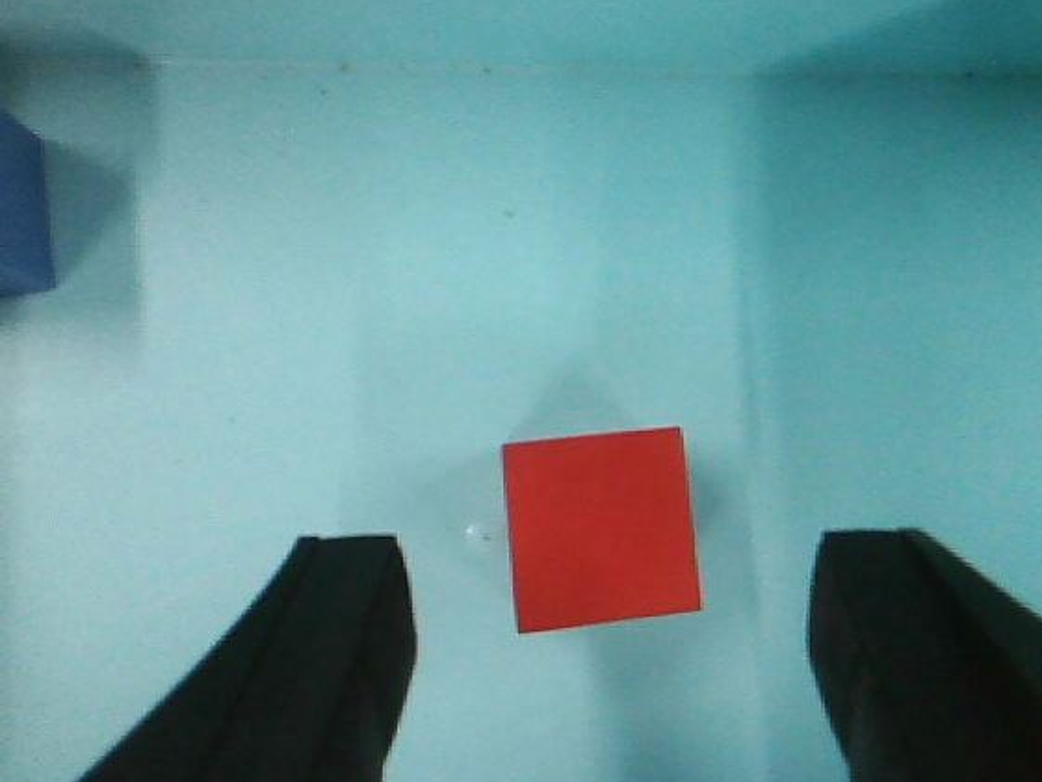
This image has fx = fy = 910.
Judging by the photo, is the tub seen at (x=892, y=266) more to the left or more to the right than the red cube seen at (x=602, y=528)? right
Does the width of the red cube seen at (x=602, y=528) fall short of 0.7 inches? no
Which way in the image, up or down, should the robot move the tub seen at (x=892, y=266) to put it at the red cube seen at (x=602, y=528)? down
